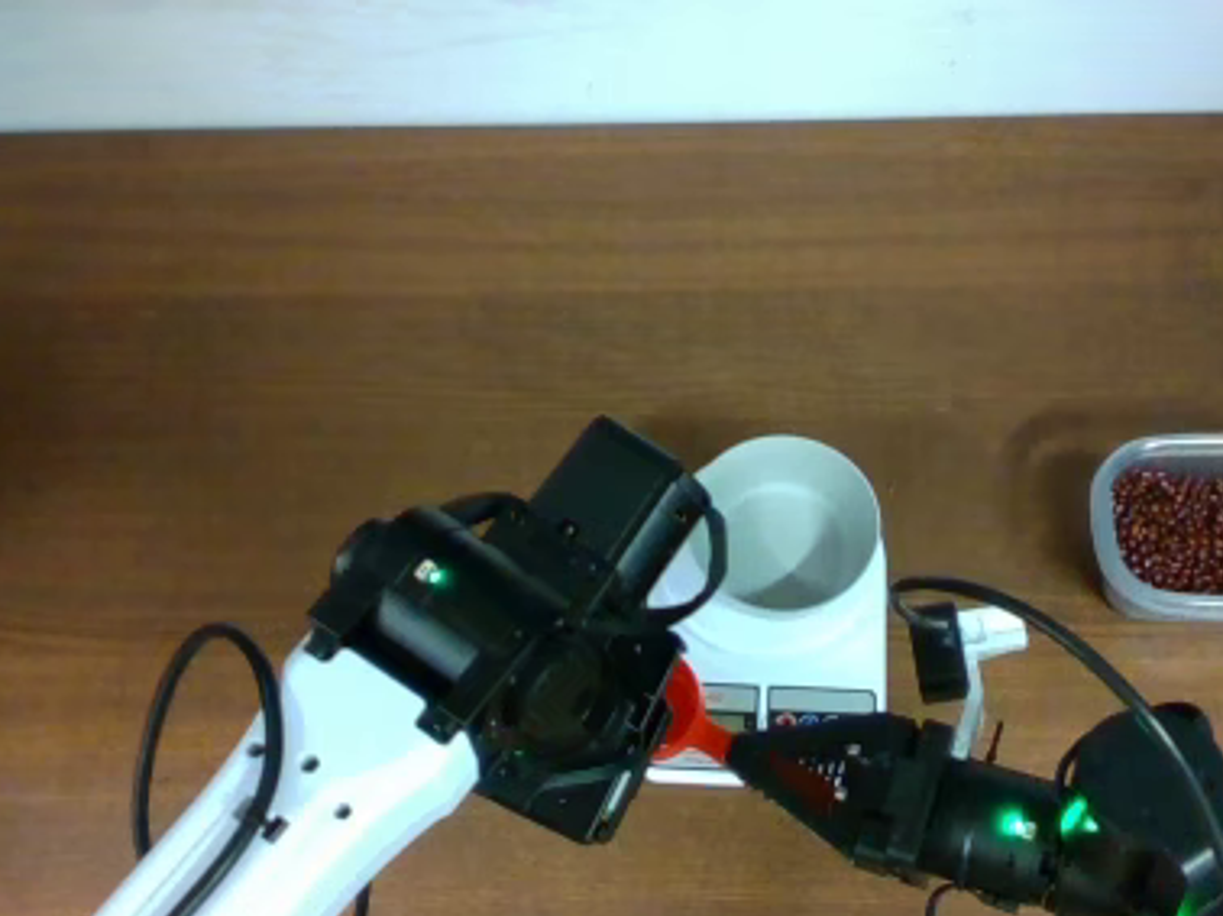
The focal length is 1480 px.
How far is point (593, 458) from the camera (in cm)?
54.3
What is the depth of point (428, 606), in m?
0.473
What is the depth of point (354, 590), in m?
0.475
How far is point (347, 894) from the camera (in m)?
0.471
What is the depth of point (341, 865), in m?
0.450
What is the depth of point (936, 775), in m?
0.630
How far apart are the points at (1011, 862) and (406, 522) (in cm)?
31.2
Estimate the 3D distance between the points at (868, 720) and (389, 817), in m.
0.274
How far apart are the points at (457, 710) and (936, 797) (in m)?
0.265
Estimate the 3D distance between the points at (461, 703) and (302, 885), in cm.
7.1
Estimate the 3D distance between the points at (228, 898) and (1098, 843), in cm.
33.3
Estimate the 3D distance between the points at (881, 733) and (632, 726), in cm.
11.3
